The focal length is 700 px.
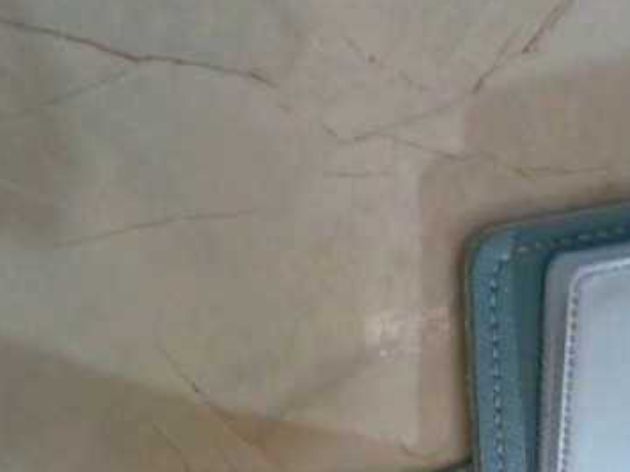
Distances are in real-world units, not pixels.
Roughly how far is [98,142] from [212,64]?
0.053 feet

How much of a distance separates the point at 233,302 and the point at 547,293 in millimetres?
46

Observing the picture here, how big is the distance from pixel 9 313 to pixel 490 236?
2.53 inches

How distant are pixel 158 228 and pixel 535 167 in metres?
0.053

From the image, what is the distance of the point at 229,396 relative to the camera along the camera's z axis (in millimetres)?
99

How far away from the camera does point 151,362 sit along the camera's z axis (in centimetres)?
9.5

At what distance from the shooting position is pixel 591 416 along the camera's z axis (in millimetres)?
105

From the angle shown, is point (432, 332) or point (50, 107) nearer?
point (50, 107)

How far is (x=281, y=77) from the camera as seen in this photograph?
0.087 metres

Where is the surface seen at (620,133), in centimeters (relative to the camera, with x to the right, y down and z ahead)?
(4.5, -1.5, 10.0)

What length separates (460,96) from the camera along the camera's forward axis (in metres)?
0.093

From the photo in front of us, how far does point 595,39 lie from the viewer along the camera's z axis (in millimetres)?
95

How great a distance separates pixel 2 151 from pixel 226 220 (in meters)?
0.026

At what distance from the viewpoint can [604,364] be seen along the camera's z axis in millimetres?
102

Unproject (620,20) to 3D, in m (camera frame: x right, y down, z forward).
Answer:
(0.042, -0.030, 0.095)

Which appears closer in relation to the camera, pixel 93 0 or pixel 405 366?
pixel 93 0

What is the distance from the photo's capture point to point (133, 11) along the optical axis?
8.2 cm

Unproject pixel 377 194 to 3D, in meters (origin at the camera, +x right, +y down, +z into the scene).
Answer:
(0.009, -0.005, 0.095)

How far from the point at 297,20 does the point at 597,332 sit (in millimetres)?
61

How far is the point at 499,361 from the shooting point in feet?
0.340
